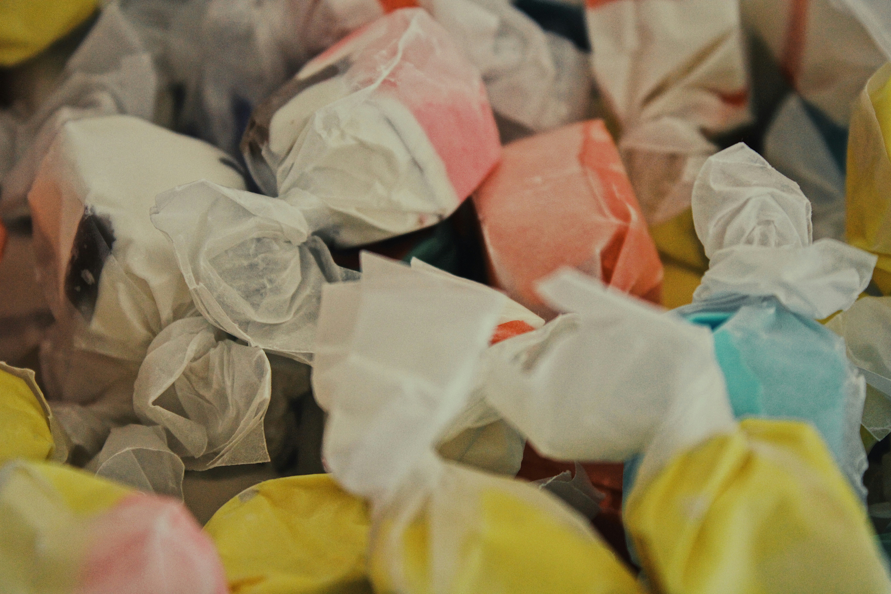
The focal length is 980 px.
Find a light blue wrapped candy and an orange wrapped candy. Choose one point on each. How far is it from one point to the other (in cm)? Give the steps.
Light blue wrapped candy: at (776, 304), depth ≈ 9.9 cm
Orange wrapped candy: at (564, 215), depth ≈ 11.7 cm
Offset across the image ≈ 2.2 cm
Depth offset = 11.7 - 9.9 = 1.8 cm
Straight-line distance = √(offset across the image² + depth offset²) = √(2.2² + 1.8²) = 2.8 cm
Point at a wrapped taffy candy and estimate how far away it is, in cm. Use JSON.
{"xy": [135, 303], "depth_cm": 11.0}
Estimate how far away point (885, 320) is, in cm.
10.8
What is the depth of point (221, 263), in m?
0.11
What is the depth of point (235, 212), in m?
0.11
